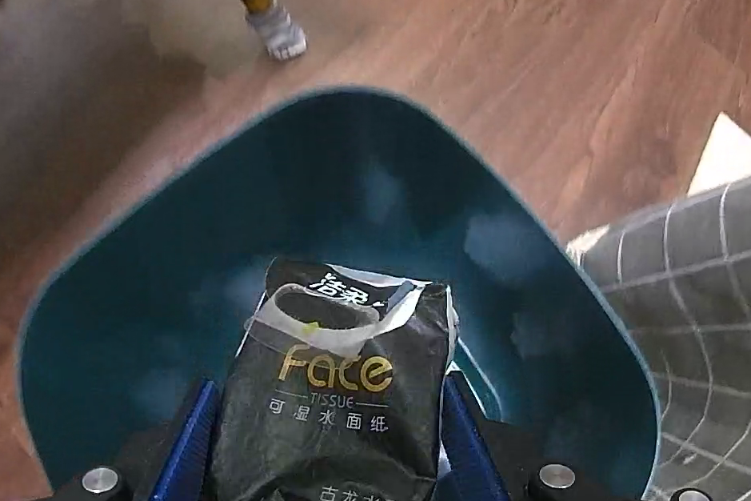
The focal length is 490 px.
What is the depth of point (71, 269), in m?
0.199
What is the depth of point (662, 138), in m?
0.462
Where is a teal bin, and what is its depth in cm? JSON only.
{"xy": [73, 308], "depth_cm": 21.1}
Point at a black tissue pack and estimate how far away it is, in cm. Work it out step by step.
Location: (337, 404)
Edge pixels: (225, 383), (439, 429)
Size in pixels = sqrt((439 - 225)^2 + (429 - 383)^2) = 219 px
Physical size: about 5.0 cm
Depth = focal length * physical size / size in pixels = 490 * 5.0 / 219 = 11.2 cm
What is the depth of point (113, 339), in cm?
24.9
